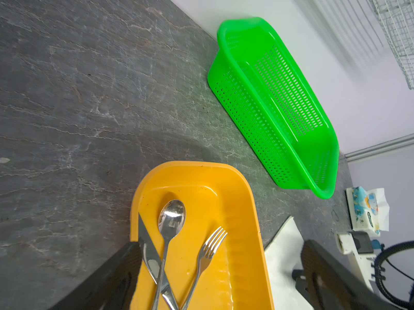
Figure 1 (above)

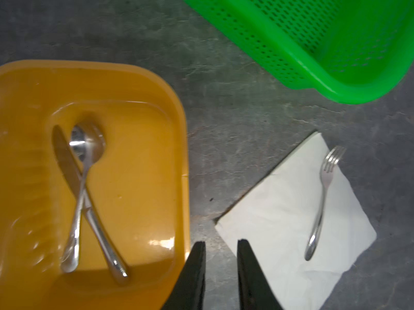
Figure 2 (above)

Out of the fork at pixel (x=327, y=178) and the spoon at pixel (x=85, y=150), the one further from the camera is the fork.
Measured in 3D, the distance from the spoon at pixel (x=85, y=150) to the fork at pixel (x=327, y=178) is 31.8 centimeters.
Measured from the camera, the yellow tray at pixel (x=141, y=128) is 21.6 centimeters away.
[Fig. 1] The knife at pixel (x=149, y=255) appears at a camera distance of 21.4 centimeters.
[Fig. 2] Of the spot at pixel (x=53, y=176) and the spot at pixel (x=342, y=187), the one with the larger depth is the spot at pixel (x=342, y=187).
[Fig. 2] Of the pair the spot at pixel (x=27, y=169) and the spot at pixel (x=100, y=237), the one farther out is the spot at pixel (x=100, y=237).
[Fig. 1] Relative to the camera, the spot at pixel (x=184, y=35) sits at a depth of 38.5 centimeters.
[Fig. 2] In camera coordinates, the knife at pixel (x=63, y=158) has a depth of 20.8 centimeters.
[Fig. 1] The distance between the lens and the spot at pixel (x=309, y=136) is 49.8 centimeters.
